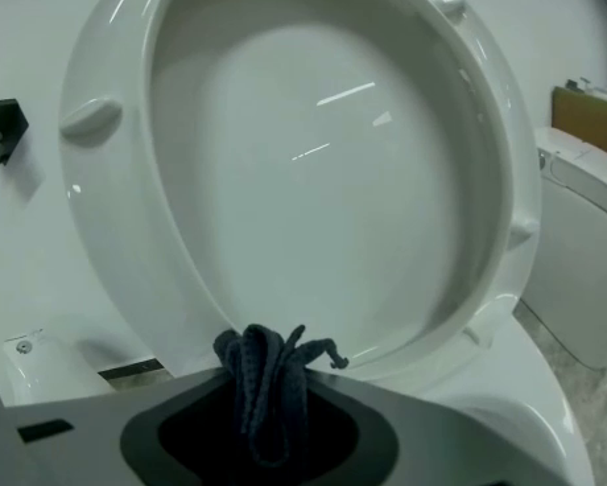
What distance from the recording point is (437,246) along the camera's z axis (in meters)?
0.171

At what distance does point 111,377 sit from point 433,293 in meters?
1.391

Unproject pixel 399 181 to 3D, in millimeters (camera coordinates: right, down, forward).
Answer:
(73, -47, 150)

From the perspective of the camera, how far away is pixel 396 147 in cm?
14.4

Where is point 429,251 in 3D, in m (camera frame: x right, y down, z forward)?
(0.113, 0.005, 0.170)

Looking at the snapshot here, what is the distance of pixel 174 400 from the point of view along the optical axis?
51 mm

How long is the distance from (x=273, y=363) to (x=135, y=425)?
0.066 m

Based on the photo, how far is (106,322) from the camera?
48.2 centimetres

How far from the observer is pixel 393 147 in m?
0.144

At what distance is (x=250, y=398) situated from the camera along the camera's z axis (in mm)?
74

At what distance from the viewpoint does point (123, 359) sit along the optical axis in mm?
595

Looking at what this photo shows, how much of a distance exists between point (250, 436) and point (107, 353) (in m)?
1.080

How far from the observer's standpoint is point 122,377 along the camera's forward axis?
0.625 metres

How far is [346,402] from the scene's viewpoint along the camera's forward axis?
6.6 centimetres

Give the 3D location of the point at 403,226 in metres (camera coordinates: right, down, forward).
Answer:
(0.080, -0.014, 0.160)

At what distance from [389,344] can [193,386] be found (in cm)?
18.1

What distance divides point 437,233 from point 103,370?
1414 mm
